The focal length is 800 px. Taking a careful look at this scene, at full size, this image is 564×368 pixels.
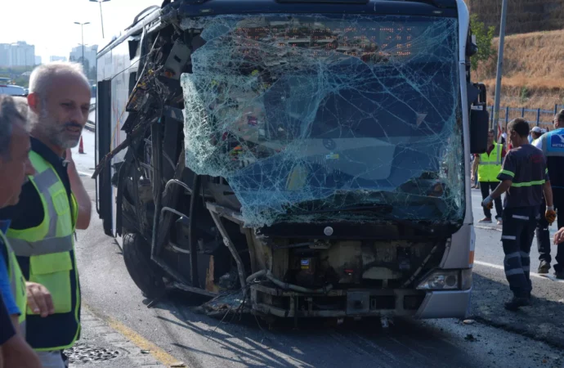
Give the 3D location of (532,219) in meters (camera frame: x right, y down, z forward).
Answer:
(2.62, 0.37, 8.37)

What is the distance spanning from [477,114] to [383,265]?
1.45 meters

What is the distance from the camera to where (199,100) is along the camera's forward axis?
639cm

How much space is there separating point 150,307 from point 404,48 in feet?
11.4

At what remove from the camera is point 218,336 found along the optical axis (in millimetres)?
6551

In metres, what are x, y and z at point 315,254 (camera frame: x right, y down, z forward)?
(0.25, 0.54, 6.08)

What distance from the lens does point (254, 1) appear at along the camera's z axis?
6406 millimetres

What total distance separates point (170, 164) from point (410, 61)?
7.89 ft

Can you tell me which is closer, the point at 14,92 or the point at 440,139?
the point at 440,139

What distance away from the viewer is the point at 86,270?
9.71m

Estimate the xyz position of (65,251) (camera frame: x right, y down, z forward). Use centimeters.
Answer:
(-88, 27, 326)

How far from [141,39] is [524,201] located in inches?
167

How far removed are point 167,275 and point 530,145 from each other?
13.3 feet

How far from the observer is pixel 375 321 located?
23.4 feet

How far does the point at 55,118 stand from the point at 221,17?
316 centimetres

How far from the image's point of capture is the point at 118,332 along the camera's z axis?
659 centimetres

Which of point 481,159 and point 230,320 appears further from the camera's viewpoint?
point 481,159

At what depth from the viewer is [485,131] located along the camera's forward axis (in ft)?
21.2

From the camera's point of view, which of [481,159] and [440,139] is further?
[481,159]

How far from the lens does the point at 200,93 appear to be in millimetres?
6398

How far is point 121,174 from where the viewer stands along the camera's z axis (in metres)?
8.88

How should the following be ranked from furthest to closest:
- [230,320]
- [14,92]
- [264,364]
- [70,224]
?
[14,92], [230,320], [264,364], [70,224]

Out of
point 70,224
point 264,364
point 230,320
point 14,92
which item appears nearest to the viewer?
point 70,224
